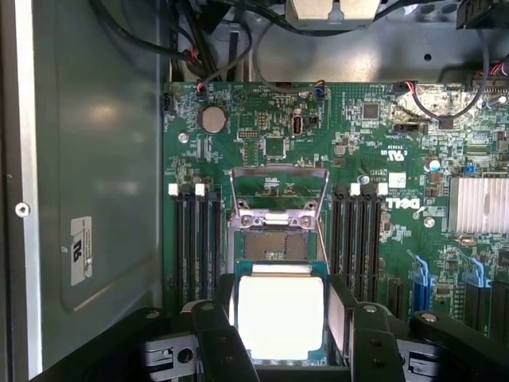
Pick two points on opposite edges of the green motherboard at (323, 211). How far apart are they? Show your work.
Real span: about 22.6 cm
Opposite edges: (164, 210), (452, 213)
Apparent span = sqrt((452 - 164)^2 + (213 - 210)^2) = 288 px
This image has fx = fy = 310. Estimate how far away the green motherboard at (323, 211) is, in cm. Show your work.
Depth = focal length * real span / apparent span = 310 * 22.6 / 288 = 24.3 cm
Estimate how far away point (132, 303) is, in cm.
20.6
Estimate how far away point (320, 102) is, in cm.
24.1
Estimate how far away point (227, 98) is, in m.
0.24
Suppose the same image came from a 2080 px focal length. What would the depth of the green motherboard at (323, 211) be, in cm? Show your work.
Depth = focal length * real span / apparent span = 2080 * 22.6 / 288 = 163.2 cm
